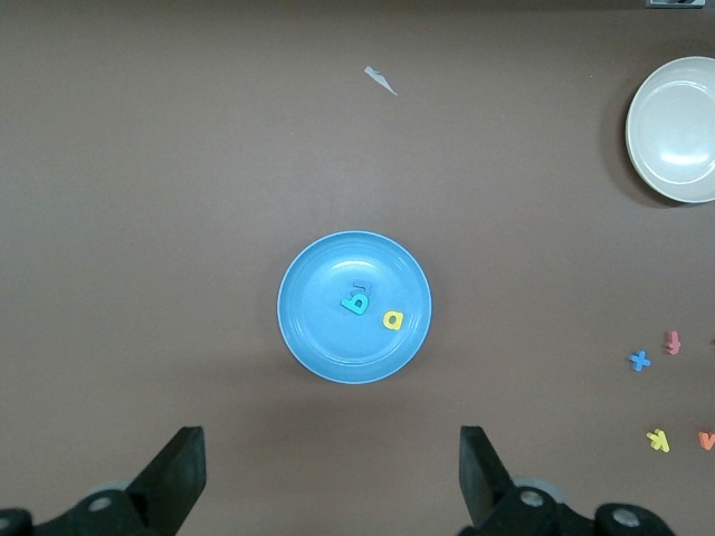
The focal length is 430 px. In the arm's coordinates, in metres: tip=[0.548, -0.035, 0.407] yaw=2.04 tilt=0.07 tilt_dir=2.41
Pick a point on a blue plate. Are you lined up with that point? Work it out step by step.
Blue plate: pixel (353, 296)
Where the gripper would land: (332, 301)
Error right in the picture: about 0.027 m
Error up in the picture: about 0.007 m
Picture right, in the arm's axes = (cos(yaw), sin(yaw)) = (cos(2.04), sin(2.04)) = (-0.452, 0.892)
Picture up, in the arm's axes = (-sin(yaw), cos(yaw)) = (-0.892, -0.452)
Move = error right * picture right + error up * picture up = 0.027 * (-0.452, 0.892) + 0.007 * (-0.892, -0.452) = (-0.018, 0.021) m
New position = tip + move = (0.548, -0.035) + (-0.018, 0.021) = (0.530, -0.014) m
Distance to move = sqrt((-0.018)^2 + 0.021^2) = 0.028 m
Lined up (within 0.02 m)? 0.028 >= 0.02, so no
